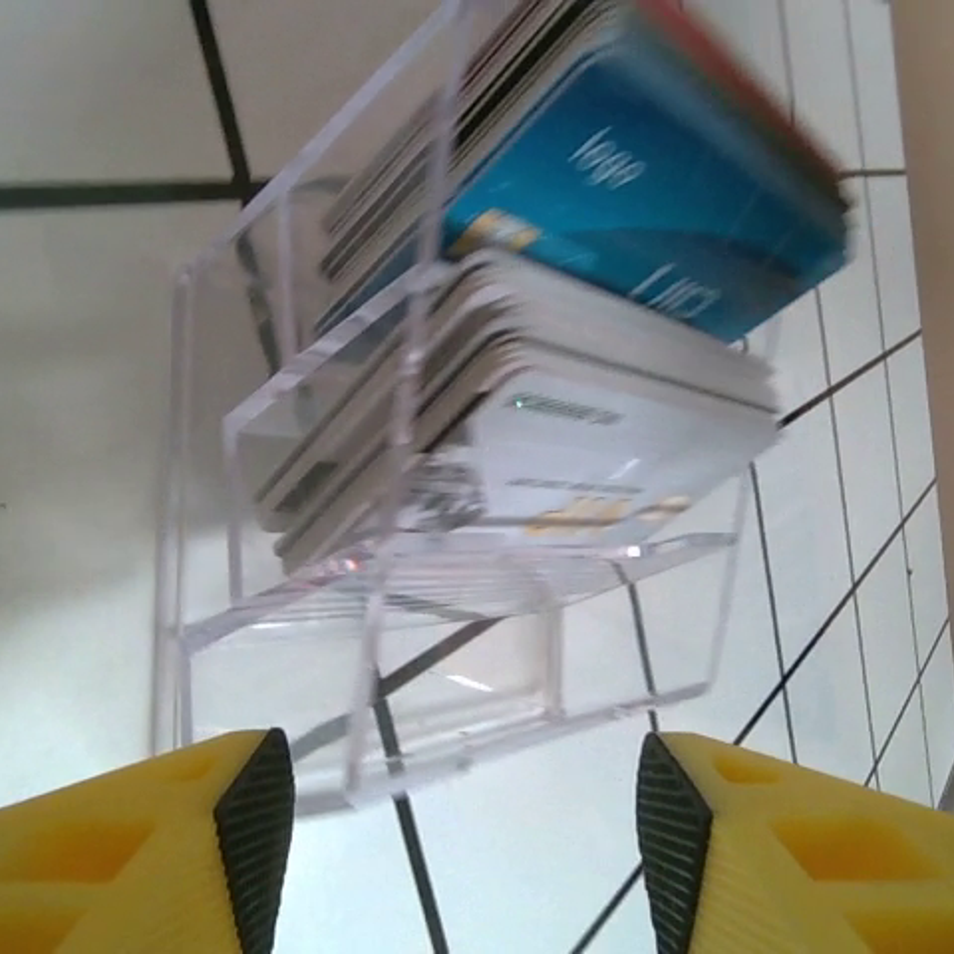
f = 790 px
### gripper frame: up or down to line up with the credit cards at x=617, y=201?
Up.

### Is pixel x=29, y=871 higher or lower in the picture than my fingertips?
Lower.

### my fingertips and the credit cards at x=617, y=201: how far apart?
75 mm.

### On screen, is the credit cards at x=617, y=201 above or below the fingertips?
Above.

